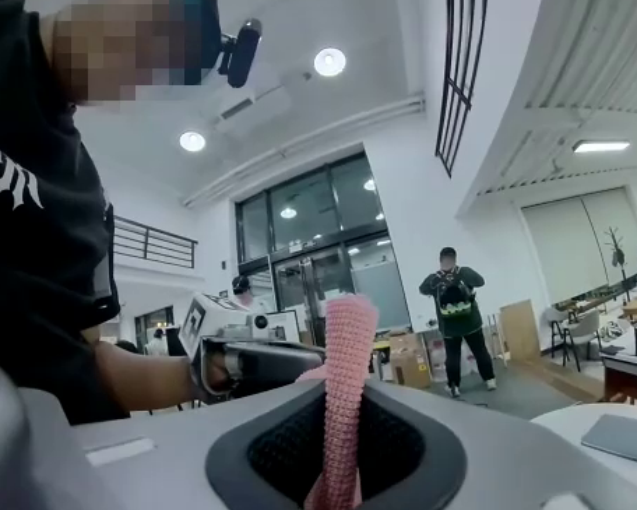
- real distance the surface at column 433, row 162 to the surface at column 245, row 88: 366 cm
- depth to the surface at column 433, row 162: 349 cm
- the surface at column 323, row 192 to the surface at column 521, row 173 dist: 376 cm
